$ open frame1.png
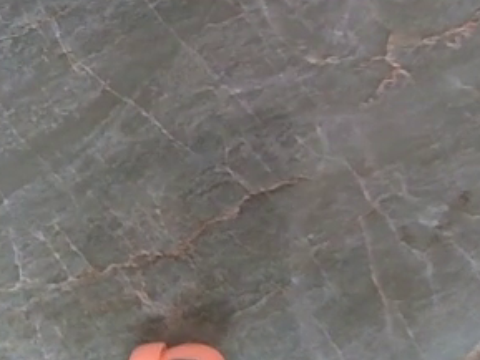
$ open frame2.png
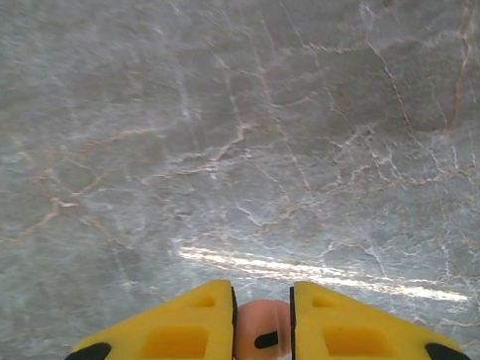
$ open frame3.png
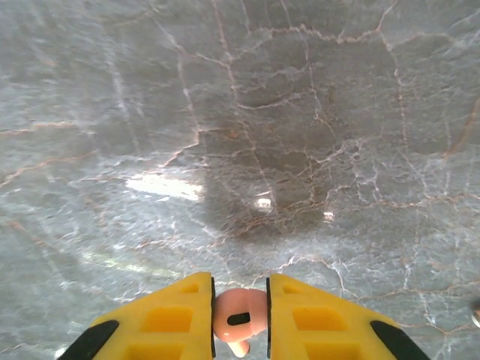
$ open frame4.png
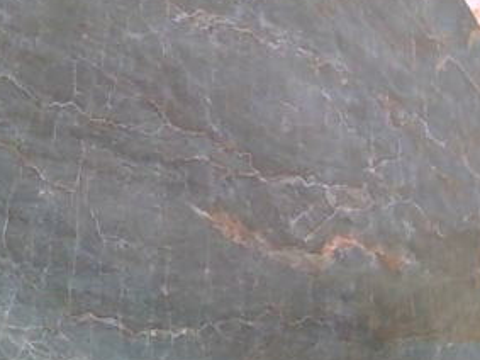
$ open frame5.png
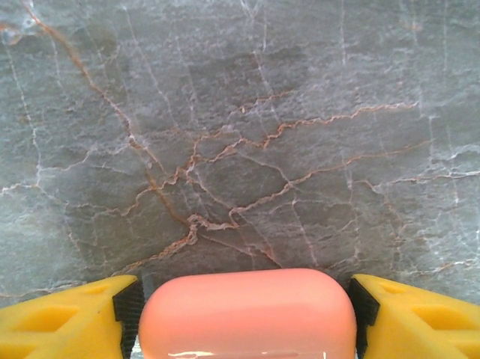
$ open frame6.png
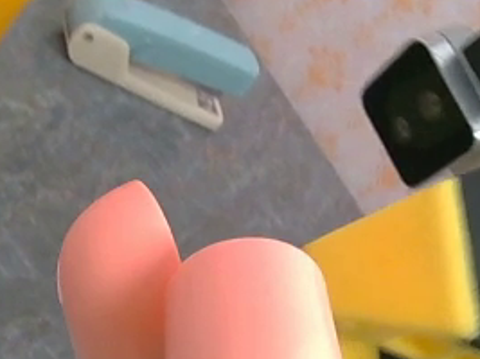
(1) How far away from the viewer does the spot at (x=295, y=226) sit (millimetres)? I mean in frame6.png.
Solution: 599 millimetres
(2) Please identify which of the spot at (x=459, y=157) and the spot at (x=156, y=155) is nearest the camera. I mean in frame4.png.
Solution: the spot at (x=156, y=155)
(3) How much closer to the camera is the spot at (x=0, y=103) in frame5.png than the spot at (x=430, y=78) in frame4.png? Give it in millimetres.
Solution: 390 millimetres
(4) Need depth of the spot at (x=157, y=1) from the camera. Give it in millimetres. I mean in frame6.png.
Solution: 679 millimetres
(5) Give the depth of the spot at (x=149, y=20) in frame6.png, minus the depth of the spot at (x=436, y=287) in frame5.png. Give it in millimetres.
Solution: 420 millimetres
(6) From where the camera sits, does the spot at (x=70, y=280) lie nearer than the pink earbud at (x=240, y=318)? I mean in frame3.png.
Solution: nope
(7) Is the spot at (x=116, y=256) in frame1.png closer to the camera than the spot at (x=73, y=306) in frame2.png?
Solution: yep
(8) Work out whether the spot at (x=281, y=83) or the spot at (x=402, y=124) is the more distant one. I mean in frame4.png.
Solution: the spot at (x=402, y=124)
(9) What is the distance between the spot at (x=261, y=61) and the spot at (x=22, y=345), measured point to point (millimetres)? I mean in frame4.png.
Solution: 177 millimetres
